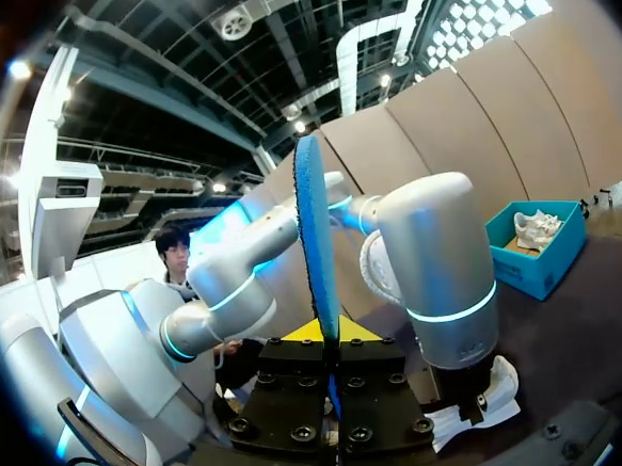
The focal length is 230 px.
distance camera the point at <480, 180>
[metres] Roughly is fine. -> 1.5 m
Not the pixel distance, the real one: how far is the point at <202, 160> from the point at <196, 245>, in metres? Roughly is fine. -> 4.2 m
Quick one: depth of the point at <196, 245>, in metres? Roughly is fine. -> 2.0 m
Along the viewing direction, how far away is the point at <427, 125>, in metres? Roughly is fine. -> 1.6 m
